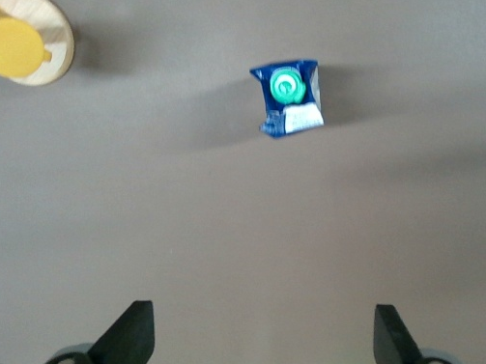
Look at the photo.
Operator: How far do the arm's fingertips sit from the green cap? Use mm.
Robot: 254 millimetres
